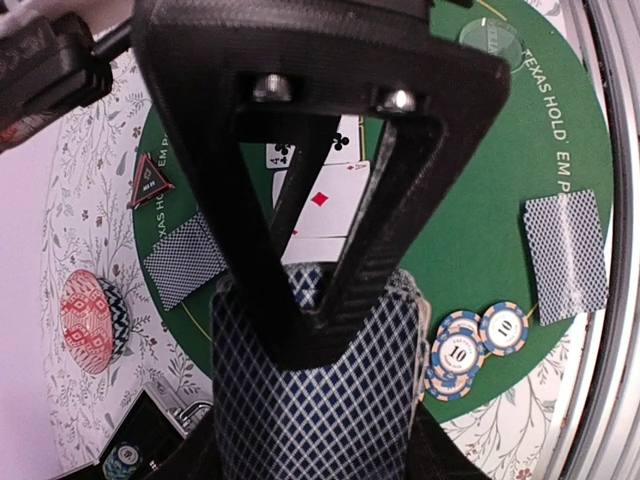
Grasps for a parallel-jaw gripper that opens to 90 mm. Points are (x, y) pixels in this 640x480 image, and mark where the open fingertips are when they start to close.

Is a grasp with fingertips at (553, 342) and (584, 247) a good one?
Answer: No

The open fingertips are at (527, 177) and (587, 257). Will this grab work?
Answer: No

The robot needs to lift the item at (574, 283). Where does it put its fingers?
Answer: [[516, 266], [610, 247]]

